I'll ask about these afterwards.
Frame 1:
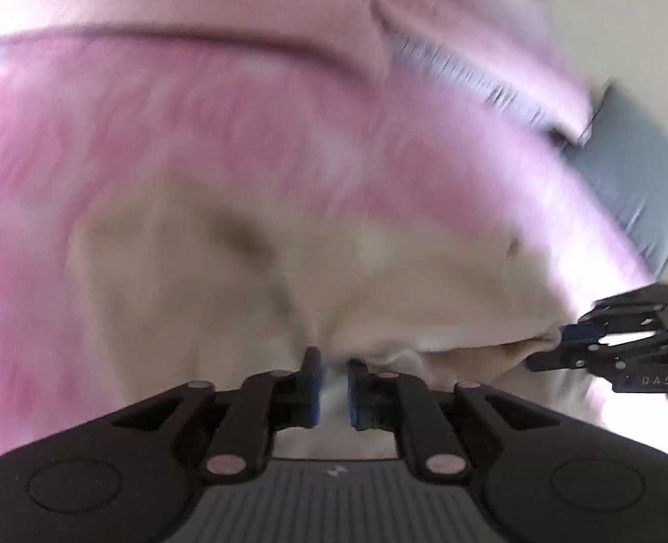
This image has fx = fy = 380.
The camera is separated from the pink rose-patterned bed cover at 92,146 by 18.8 cm.
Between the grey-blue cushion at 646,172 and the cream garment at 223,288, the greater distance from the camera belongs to the grey-blue cushion.
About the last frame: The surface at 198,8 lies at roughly 24.7 cm from the camera.
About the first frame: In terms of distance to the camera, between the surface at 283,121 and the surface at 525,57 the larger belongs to the surface at 525,57.
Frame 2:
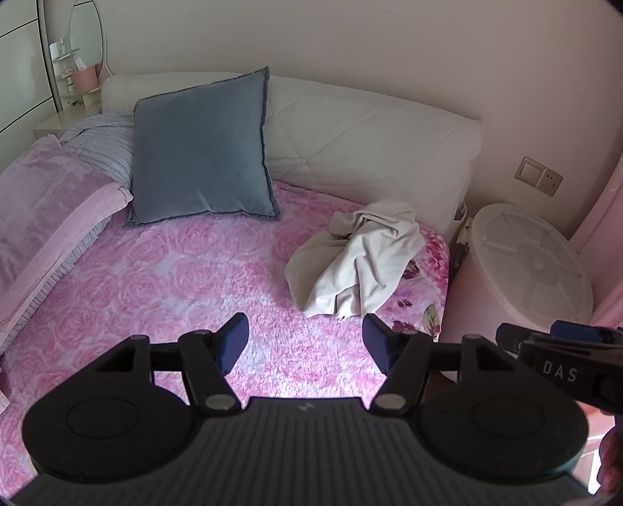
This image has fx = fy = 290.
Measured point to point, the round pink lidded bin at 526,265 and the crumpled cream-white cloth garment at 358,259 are 53.2 cm apart.
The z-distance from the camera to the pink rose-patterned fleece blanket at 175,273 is 61.7 cm.
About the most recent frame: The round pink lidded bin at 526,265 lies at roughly 62.2 cm from the camera.
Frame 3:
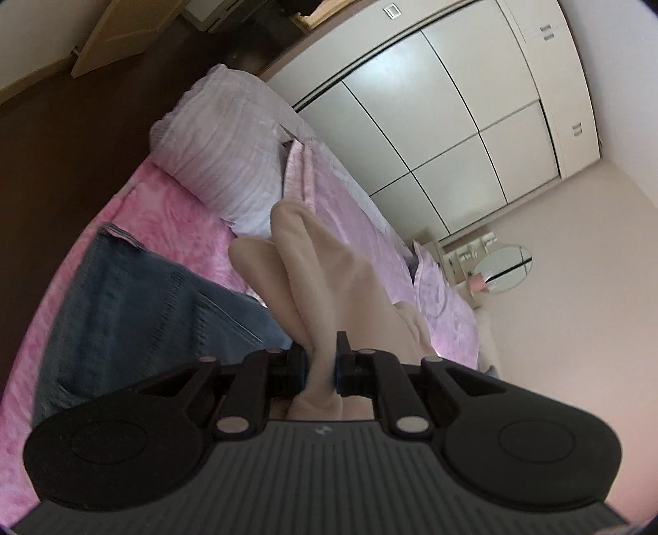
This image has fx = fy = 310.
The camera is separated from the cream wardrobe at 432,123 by 193.2 cm.
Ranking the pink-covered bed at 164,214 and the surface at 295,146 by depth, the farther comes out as the surface at 295,146.
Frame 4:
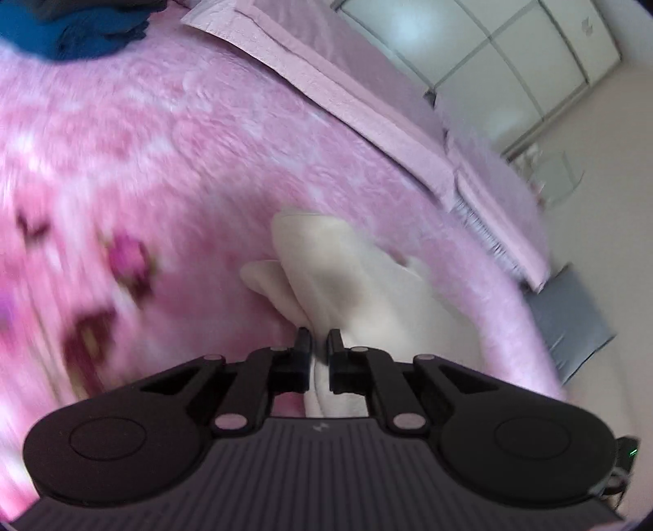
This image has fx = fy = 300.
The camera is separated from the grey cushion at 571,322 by 87.6 cm.
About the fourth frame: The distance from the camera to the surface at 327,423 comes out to 6.2 cm.
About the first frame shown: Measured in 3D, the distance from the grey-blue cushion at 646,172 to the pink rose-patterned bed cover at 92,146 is 104.6 cm.
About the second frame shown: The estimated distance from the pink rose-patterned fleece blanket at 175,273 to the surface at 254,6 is 84.4 cm.
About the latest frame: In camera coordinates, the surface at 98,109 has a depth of 19.3 cm.
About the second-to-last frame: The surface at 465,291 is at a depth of 224.1 cm.
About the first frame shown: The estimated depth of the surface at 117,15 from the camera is 21.4 cm.
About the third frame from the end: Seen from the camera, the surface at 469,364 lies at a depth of 7.1 cm.
